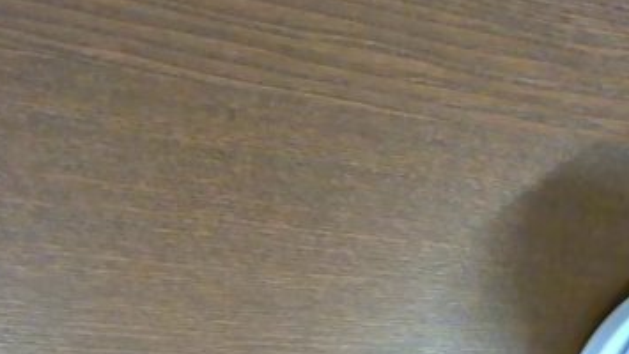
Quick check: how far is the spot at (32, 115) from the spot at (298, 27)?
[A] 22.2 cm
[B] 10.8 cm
[B] 10.8 cm
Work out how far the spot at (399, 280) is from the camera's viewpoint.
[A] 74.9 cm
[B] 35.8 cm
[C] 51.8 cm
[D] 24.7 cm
[D] 24.7 cm
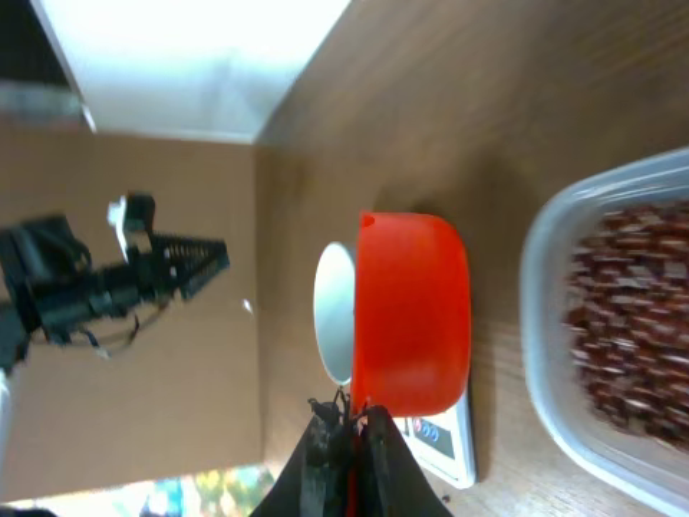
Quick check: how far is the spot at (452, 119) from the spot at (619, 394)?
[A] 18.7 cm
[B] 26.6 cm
[B] 26.6 cm
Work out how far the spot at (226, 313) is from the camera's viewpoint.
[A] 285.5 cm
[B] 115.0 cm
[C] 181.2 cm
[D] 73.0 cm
[B] 115.0 cm
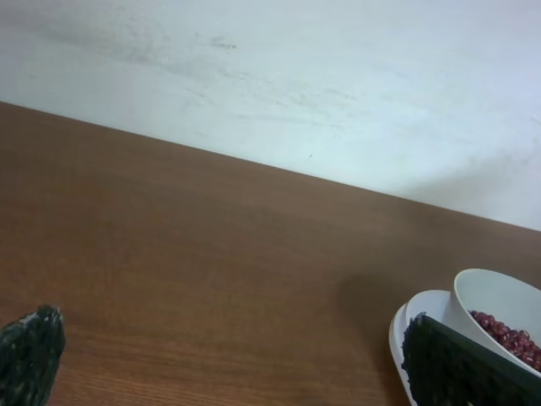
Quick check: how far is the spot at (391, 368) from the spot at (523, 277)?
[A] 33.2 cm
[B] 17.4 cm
[A] 33.2 cm
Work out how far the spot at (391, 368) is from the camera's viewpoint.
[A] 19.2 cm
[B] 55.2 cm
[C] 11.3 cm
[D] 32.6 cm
[D] 32.6 cm
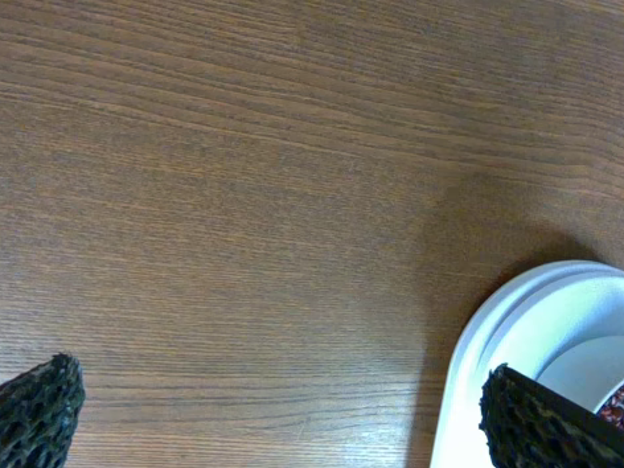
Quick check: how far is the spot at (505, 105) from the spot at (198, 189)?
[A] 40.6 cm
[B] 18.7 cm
[B] 18.7 cm
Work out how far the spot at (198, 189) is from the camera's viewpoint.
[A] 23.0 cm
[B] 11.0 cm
[A] 23.0 cm
